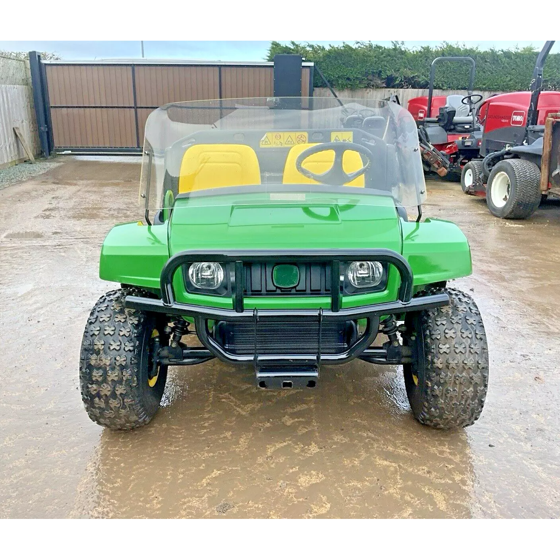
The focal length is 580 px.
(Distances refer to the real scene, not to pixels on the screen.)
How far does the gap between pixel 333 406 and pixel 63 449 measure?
4.61ft

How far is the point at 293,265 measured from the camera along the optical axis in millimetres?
2604

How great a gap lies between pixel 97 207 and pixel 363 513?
7.44 m

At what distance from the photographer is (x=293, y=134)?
3.33 m

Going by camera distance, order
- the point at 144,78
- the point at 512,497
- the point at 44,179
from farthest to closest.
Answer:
the point at 144,78 → the point at 44,179 → the point at 512,497

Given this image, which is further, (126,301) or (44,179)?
(44,179)

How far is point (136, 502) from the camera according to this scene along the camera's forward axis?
2430mm

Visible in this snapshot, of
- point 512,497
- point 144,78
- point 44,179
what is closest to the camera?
point 512,497

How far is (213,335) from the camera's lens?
8.88 feet

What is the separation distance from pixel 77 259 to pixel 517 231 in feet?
18.0

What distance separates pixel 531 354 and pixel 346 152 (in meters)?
1.89

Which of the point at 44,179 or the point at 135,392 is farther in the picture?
the point at 44,179

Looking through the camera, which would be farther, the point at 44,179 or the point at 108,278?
the point at 44,179

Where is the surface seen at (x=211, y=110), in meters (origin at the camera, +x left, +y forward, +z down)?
(0.40, 3.39, -1.00)

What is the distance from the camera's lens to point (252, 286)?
2.61 metres

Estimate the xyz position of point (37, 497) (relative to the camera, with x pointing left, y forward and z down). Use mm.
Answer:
(1032, 2453, 924)

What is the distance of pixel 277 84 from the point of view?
15125 mm

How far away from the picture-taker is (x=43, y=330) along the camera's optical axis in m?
4.14

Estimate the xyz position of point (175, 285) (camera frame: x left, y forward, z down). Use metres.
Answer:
(0.47, 2.60, 0.02)

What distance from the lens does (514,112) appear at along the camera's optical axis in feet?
29.4

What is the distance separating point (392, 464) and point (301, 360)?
0.67 meters

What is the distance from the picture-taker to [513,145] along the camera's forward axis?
884 centimetres

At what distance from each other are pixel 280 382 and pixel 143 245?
889 millimetres
